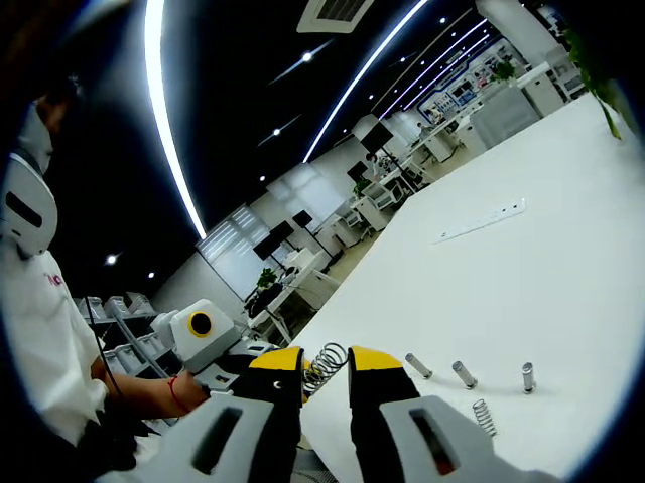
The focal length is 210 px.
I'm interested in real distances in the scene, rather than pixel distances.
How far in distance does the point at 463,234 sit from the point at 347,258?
4.25 m

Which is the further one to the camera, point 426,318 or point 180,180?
point 180,180

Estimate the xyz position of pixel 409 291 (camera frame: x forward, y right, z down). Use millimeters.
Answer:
(476, 199, 101)

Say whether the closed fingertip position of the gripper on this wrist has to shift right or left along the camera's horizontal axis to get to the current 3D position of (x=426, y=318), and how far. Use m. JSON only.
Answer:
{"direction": "right", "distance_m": 0.185}

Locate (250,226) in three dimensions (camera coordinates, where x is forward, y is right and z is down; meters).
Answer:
(4.851, -1.828, -0.536)

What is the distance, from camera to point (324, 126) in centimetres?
449.7

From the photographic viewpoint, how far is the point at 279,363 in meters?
0.08

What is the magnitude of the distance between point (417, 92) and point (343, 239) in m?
5.69

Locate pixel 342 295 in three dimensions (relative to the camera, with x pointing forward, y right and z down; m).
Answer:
(0.806, 0.060, 0.179)

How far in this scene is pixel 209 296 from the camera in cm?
410.3

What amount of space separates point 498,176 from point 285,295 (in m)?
2.13

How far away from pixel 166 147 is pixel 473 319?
93.21 inches

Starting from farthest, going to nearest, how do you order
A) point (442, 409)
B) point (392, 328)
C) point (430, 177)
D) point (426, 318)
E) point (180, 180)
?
point (430, 177)
point (180, 180)
point (392, 328)
point (426, 318)
point (442, 409)

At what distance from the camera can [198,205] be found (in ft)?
11.80

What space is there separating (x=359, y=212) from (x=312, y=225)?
1.48m

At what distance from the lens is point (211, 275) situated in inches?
166.80

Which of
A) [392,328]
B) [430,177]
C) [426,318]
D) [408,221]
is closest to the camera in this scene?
[426,318]

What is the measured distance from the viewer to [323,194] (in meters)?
5.65

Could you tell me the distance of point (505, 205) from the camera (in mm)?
370

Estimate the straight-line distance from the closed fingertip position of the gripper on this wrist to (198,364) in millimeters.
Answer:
152

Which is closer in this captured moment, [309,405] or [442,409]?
[442,409]

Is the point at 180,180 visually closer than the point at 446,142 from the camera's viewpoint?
Yes

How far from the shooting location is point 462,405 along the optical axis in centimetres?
16.2

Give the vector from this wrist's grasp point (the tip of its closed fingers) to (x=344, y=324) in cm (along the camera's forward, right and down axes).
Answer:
(47.0, 4.7, 16.0)

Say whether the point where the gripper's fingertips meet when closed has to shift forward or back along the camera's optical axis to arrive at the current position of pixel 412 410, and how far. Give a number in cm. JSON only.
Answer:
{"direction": "back", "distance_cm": 7.6}

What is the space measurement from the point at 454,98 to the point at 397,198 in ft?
17.37

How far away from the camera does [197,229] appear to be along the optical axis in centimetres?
365.7
